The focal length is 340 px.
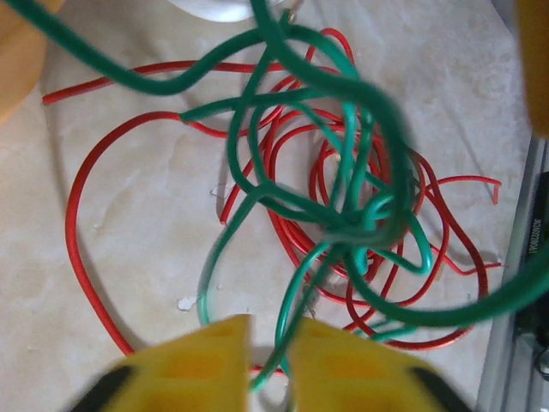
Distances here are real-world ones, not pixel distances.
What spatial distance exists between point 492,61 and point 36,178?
1.408 feet

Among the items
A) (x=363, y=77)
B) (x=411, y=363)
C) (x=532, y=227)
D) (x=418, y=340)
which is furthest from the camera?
(x=532, y=227)

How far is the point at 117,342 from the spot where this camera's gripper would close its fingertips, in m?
0.063

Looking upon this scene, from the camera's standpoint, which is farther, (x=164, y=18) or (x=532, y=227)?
(x=532, y=227)

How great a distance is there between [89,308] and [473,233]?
264 mm

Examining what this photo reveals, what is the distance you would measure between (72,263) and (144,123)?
64 millimetres

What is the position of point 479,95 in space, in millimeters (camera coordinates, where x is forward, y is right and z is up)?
(323, 203, 109)

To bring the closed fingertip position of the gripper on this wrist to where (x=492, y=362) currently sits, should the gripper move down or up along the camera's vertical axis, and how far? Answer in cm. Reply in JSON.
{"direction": "down", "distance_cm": 7.5}

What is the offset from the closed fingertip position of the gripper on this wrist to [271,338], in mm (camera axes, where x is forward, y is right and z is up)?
(60, 0, -25)

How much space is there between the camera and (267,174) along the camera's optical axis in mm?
166

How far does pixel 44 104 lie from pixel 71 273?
0.065 metres

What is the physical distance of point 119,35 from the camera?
5.83 inches

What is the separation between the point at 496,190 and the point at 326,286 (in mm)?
216

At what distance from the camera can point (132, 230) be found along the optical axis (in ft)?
0.436

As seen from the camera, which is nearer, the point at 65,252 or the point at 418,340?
the point at 65,252

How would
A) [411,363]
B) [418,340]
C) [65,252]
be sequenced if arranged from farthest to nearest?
1. [418,340]
2. [65,252]
3. [411,363]

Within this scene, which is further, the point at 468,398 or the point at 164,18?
the point at 468,398

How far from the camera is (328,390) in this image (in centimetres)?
5.7

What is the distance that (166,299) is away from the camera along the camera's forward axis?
0.134 meters

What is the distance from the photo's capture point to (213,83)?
0.552 ft

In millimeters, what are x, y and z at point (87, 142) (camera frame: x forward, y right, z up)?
(132, -71, 26)

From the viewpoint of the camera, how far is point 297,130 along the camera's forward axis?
7.32 inches

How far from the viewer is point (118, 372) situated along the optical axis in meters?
0.062

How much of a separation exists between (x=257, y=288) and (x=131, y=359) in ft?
0.301

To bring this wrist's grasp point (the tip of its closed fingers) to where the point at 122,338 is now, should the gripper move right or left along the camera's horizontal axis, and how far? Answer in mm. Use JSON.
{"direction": "left", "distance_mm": 54}

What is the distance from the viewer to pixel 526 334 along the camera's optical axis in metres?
0.263

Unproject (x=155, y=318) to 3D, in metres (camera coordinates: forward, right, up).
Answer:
(0.130, -0.044, -0.042)
